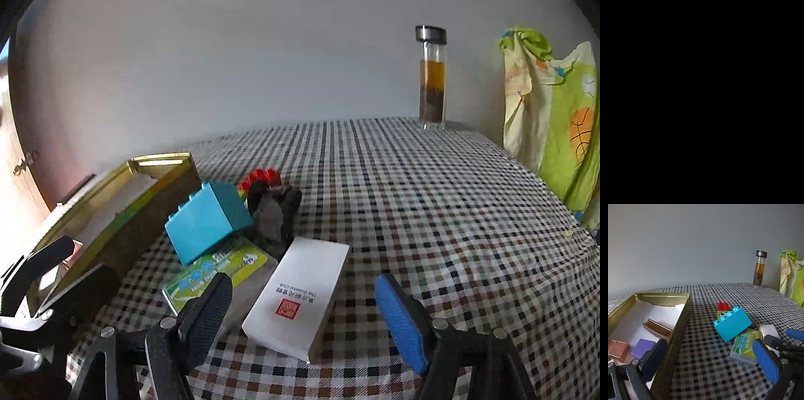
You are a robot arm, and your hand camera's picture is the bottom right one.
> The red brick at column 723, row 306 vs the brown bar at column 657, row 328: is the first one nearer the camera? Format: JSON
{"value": false}
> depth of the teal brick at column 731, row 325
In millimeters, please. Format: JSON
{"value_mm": 175}
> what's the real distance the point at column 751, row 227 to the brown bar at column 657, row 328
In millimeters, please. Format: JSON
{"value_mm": 649}
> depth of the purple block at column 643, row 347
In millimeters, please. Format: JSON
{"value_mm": 138}
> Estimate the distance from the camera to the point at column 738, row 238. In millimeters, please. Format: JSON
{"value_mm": 453}
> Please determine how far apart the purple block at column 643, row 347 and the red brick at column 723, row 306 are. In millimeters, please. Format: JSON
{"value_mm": 220}
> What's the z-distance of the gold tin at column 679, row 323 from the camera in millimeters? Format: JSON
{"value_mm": 172}
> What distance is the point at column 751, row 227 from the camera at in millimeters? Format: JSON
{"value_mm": 431}
